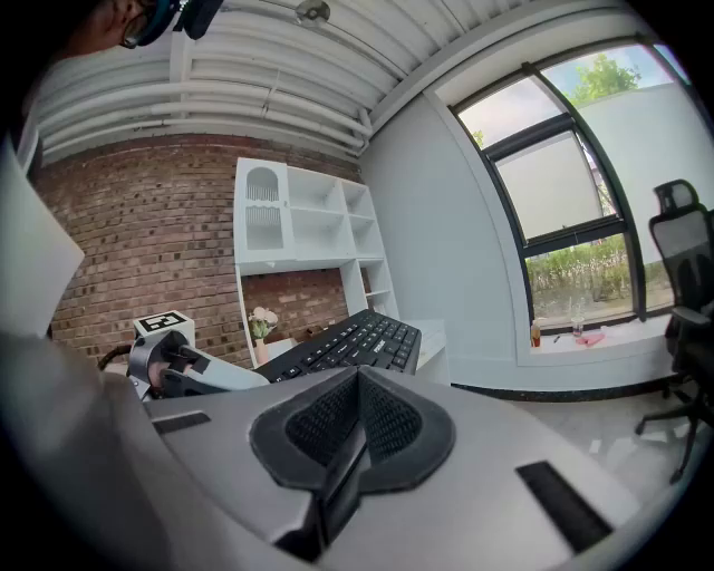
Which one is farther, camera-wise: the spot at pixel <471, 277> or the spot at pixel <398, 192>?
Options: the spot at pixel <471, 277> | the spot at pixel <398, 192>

the spot at pixel <398, 192>

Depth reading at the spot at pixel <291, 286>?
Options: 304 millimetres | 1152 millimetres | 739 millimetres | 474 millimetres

1152 millimetres

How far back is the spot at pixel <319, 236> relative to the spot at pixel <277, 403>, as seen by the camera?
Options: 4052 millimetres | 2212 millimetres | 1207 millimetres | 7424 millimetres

1207 millimetres

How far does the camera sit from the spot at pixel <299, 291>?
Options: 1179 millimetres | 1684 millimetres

1179 millimetres

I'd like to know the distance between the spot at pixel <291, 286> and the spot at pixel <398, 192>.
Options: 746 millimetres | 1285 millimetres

1285 millimetres

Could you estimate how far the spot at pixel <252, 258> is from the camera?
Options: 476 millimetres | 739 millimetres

739 millimetres

